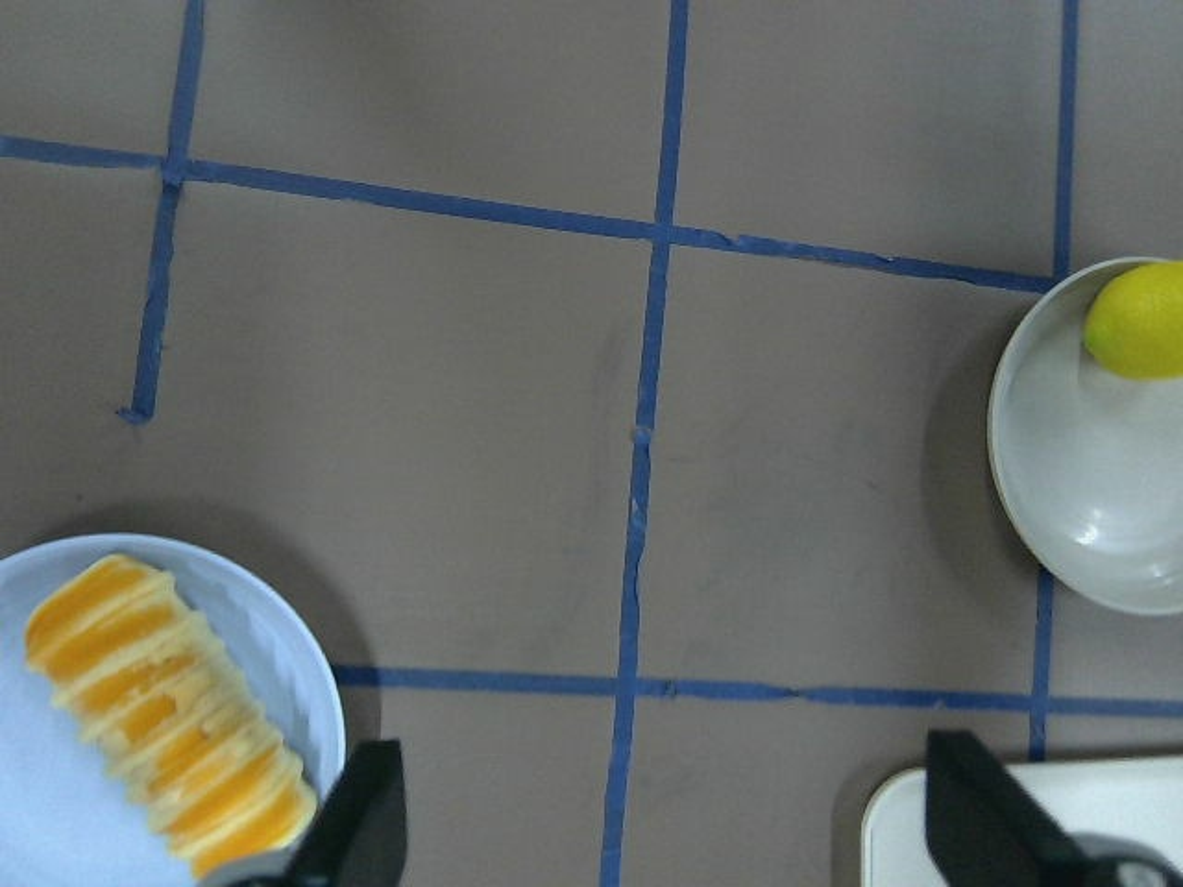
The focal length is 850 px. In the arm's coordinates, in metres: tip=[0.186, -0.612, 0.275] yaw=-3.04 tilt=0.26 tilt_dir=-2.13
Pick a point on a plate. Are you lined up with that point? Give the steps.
Plate: pixel (1085, 442)
Going straight down, the gripper lands at: (535, 617)
Offset right in the image ≈ 0.313 m
Offset up in the image ≈ 0.090 m
Image right, in the arm's axes = (cos(yaw), sin(yaw)) = (cos(-3.04), sin(-3.04)) = (-0.995, -0.101)
Image up, in the arm's axes = (-sin(yaw), cos(yaw)) = (0.101, -0.995)
Move = offset right × image right + offset up × image up = 0.313 × (-0.995, -0.101) + 0.090 × (0.101, -0.995) = (-0.302, -0.121) m
Goal = tip + move = (0.186, -0.612) + (-0.302, -0.121) = (-0.116, -0.733) m
Length of the move = √((-0.302)² + (-0.121)²) = 0.325 m
Lined up (within 0.02 m)? 0.325 ≥ 0.02, so no
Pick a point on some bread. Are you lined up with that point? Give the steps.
Bread: pixel (134, 660)
Going straight down, the gripper lands at: (535, 617)
Offset right in the image ≈ -0.176 m
Offset up in the image ≈ -0.009 m
Image right, in the arm's axes = (cos(yaw), sin(yaw)) = (cos(-3.04), sin(-3.04)) = (-0.995, -0.101)
Image up, in the arm's axes = (-sin(yaw), cos(yaw)) = (0.101, -0.995)
Move = offset right × image right + offset up × image up = -0.176 × (-0.995, -0.101) + (-0.009) × (0.101, -0.995) = (0.174, 0.027) m
Goal = tip + move = (0.186, -0.612) + (0.174, 0.027) = (0.360, -0.585) m
Length of the move = √(0.174² + 0.027²) = 0.176 m
Lined up (within 0.02 m)? 0.176 ≥ 0.02, so no
